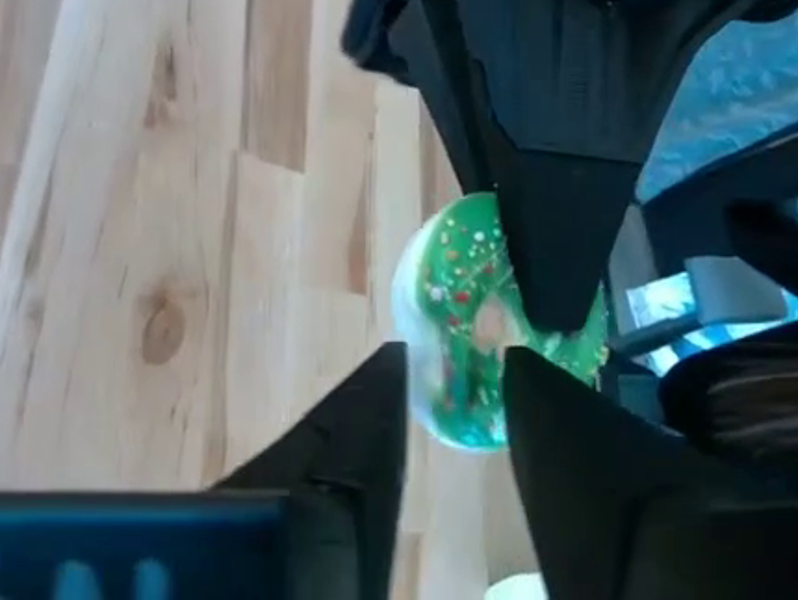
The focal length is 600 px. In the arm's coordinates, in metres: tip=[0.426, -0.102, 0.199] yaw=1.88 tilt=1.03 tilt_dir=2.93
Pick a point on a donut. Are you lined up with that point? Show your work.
Donut: pixel (459, 320)
Going straight down, the gripper lands at: (459, 380)
Gap right in the image ≈ -0.002 m
Gap up in the image ≈ 0.011 m
Image right, in the arm's axes = (cos(yaw), sin(yaw)) = (cos(1.88), sin(1.88)) = (-0.304, 0.953)
Image up, in the arm's axes = (-sin(yaw), cos(yaw)) = (-0.953, -0.304)
Move = gap right × image right + gap up × image up = -0.002 × (-0.304, 0.953) + 0.011 × (-0.953, -0.304) = (-0.010, -0.005) m
Goal = tip + move = (0.426, -0.102) + (-0.010, -0.005) = (0.416, -0.107) m
Length of the move = √((-0.010)² + (-0.005)²) = 0.011 m
Lined up (within 0.02 m)? 0.011 < 0.02, so yes
